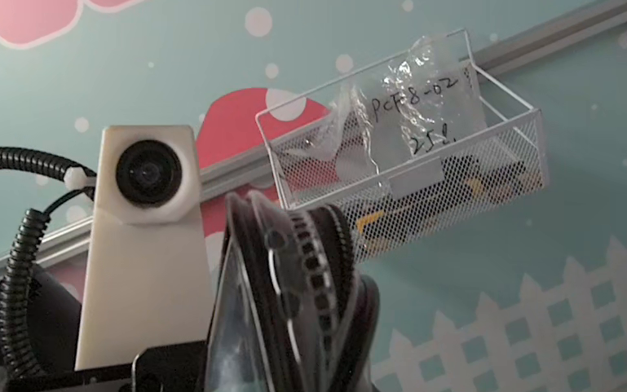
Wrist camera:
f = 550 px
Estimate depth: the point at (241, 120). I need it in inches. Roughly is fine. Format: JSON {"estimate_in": 25}
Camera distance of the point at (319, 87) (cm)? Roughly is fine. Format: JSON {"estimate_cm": 63}
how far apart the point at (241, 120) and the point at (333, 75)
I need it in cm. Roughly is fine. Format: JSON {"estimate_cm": 12}
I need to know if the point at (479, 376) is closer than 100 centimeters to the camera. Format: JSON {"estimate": true}
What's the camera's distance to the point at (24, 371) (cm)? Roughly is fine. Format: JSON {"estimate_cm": 22}
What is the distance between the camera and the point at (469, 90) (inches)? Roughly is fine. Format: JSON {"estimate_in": 23}
